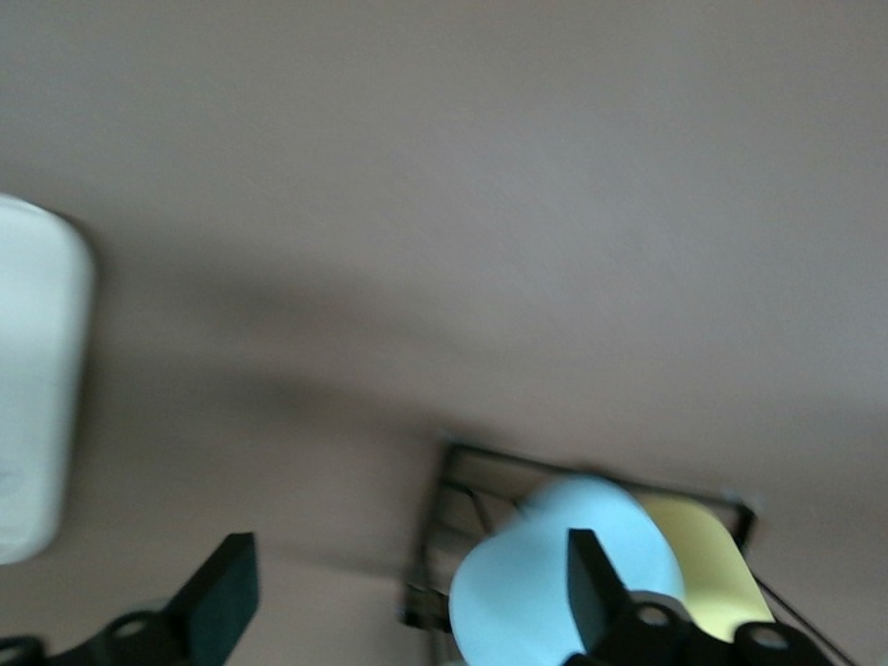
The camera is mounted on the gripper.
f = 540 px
I need to point straight at the blue cup at (536, 583). How much left/right, how much up/down? Answer in a sentence. The sideways and vertical offset from the gripper's axis to the blue cup at (536, 583) is 1.7 in right and 1.2 in down.
The blue cup at (536, 583) — depth? Answer in a sentence. Along the camera's viewing axis, the blue cup at (536, 583) is 7.7 in out.
